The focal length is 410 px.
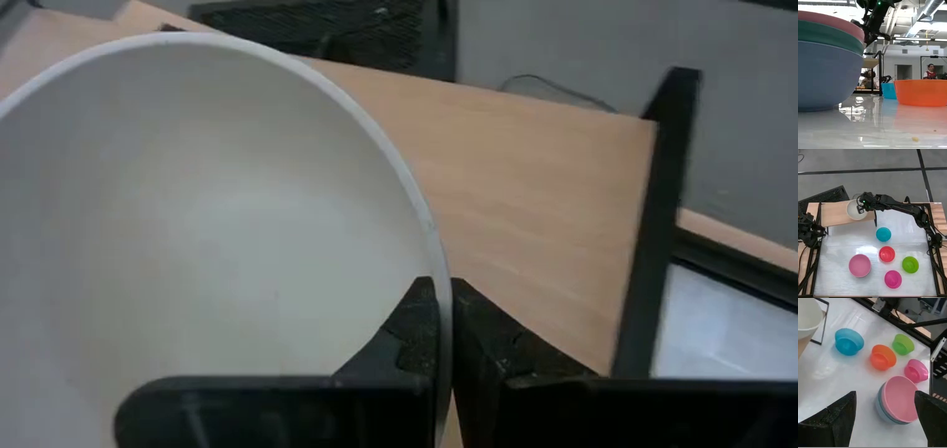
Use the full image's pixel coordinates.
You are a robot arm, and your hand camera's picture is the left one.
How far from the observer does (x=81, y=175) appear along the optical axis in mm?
135

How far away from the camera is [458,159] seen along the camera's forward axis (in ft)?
0.67

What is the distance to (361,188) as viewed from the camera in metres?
0.12

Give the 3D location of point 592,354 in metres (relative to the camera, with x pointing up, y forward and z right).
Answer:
(-0.052, 0.163, 0.077)

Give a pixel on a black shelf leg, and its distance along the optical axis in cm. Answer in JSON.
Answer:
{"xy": [649, 224], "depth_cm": 13.7}

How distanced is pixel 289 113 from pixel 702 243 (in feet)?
0.97

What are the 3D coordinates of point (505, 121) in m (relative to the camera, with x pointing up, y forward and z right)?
(0.054, 0.208, 0.053)

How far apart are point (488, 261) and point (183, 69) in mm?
137

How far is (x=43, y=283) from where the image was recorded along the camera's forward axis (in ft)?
0.45

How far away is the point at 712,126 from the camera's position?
117.8 cm

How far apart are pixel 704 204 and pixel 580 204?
1174mm

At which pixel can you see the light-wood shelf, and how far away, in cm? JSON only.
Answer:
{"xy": [547, 213], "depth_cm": 18.7}

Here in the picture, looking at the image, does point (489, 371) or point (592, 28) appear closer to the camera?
point (489, 371)

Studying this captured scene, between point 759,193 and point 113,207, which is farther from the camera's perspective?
point 759,193

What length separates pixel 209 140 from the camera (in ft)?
0.44

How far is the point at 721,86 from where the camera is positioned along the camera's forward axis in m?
1.22

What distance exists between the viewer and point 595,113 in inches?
7.85

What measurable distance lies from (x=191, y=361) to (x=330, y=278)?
62 millimetres
